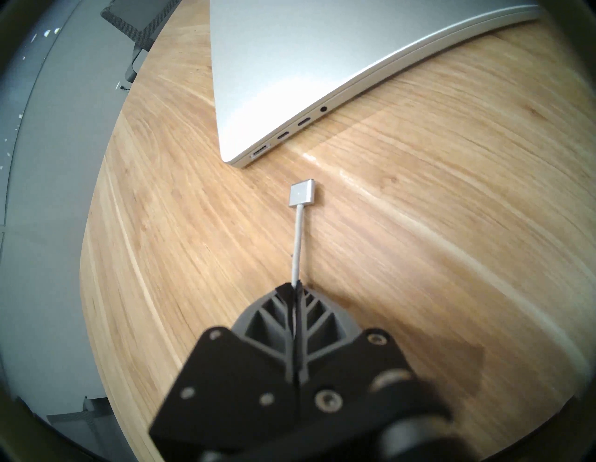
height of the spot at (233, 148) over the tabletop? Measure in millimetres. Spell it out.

seventeen millimetres

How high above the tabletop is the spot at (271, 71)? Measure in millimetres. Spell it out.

sixteen millimetres

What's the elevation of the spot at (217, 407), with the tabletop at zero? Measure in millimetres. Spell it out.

seventy-two millimetres

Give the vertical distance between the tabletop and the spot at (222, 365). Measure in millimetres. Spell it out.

sixty-three millimetres

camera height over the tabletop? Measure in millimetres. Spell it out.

one hundred eight millimetres

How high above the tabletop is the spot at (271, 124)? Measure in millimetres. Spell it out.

sixteen millimetres

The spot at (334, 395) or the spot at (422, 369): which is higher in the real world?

the spot at (334, 395)

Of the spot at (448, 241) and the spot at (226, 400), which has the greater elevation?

the spot at (226, 400)

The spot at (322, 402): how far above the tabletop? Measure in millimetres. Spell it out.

fifty-six millimetres

